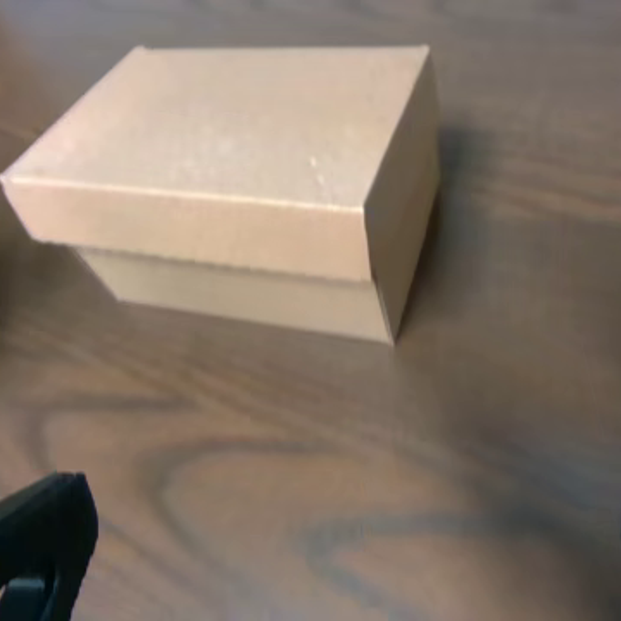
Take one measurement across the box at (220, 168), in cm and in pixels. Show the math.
Real size: about 15.6 cm
Edges: (198, 311), (239, 50)
Apparent size = sqrt((239 - 198)^2 + (311 - 50)^2) = 264 px
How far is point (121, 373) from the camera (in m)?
0.34
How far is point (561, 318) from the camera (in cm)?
30.7
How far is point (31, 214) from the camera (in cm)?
28.5
